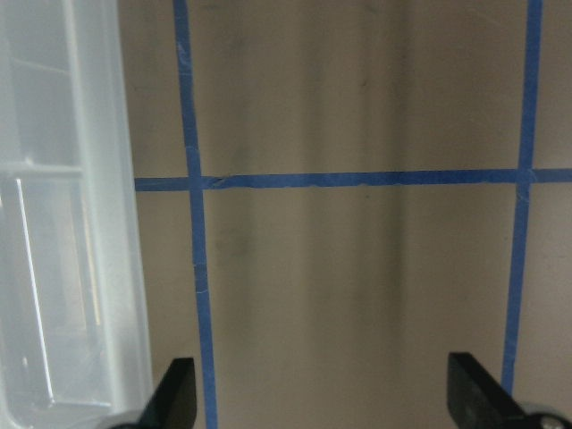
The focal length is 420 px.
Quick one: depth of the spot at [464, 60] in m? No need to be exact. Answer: 0.28
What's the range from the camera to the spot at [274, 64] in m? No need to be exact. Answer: 0.29
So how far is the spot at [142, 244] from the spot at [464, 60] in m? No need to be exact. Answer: 0.27
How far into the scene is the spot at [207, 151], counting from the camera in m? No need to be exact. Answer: 0.30
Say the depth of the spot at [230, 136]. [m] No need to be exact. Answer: 0.30
